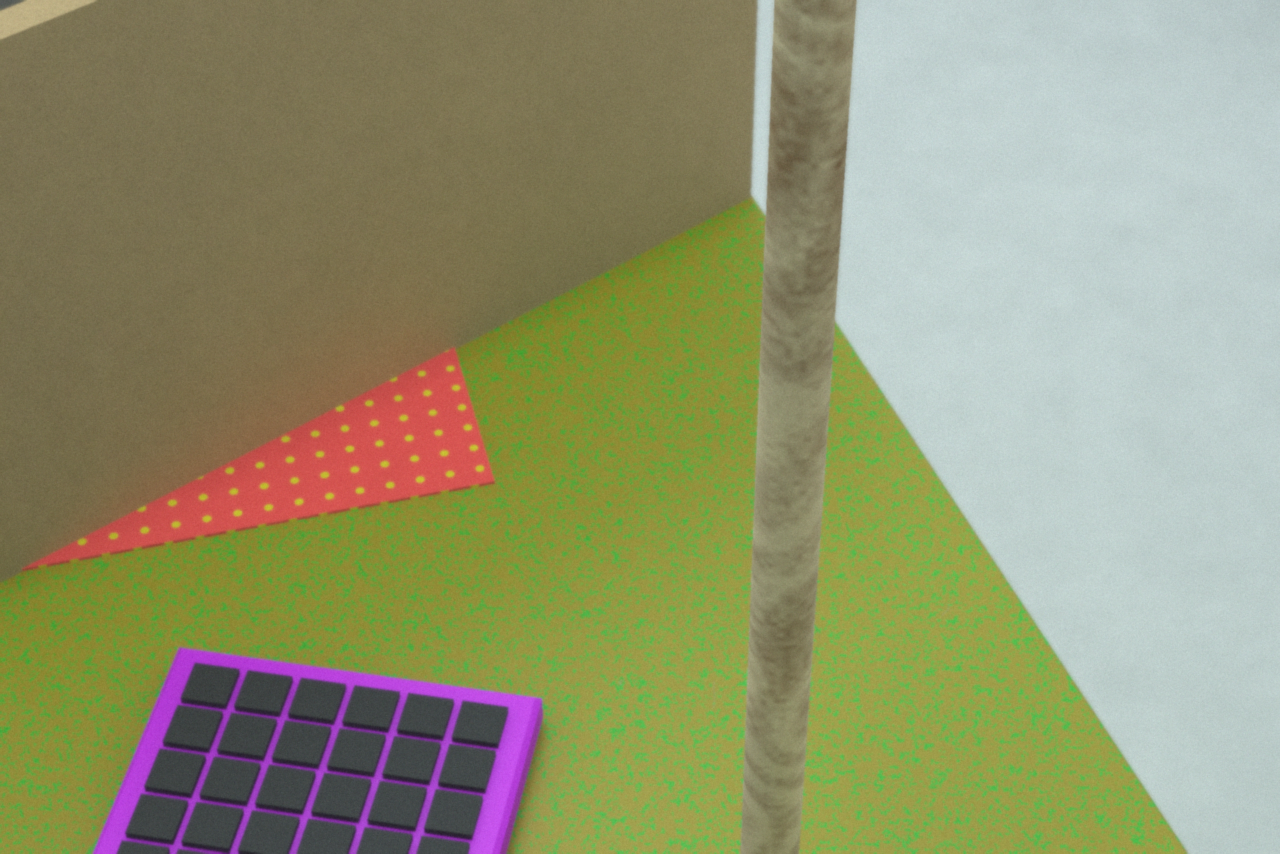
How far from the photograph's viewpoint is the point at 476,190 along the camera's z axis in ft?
3.052

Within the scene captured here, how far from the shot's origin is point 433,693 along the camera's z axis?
830 millimetres

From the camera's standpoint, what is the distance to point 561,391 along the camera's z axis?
0.957 meters

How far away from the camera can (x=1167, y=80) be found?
241.0 centimetres

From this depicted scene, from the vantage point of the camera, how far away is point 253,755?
0.808m

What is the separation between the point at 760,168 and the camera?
231.3 cm

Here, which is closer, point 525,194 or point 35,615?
point 35,615

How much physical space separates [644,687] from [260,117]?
9.42 inches

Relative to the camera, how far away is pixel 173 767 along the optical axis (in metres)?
0.804

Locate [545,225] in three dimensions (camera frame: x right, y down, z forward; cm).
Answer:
(-3.8, -8.1, 96.8)

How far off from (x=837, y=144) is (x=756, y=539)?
0.122 metres

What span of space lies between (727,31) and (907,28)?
1.543 metres

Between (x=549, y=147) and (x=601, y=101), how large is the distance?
0.028 metres

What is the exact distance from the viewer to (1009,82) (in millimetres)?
2409

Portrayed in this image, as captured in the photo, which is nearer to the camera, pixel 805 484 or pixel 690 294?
pixel 805 484

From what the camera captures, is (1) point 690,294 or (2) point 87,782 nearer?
(2) point 87,782

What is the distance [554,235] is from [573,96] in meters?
0.065

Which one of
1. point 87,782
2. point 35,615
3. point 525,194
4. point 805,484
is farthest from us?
point 525,194

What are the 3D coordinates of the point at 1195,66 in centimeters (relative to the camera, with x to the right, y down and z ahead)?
(55.7, -36.1, 242.6)

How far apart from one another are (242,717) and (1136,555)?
1253 mm

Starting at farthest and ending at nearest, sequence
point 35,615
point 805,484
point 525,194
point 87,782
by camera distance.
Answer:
point 525,194, point 35,615, point 87,782, point 805,484

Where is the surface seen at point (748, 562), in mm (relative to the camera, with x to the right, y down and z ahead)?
(40, 50, 891)

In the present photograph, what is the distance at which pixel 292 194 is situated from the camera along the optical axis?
34.24 inches
